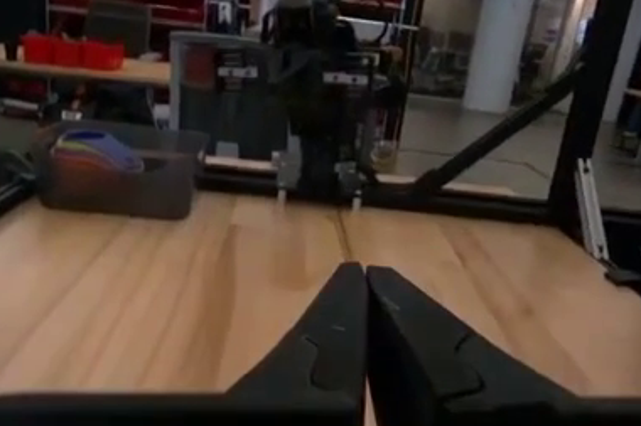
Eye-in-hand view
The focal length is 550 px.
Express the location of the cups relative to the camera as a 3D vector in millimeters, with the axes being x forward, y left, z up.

[620, 256, 53]

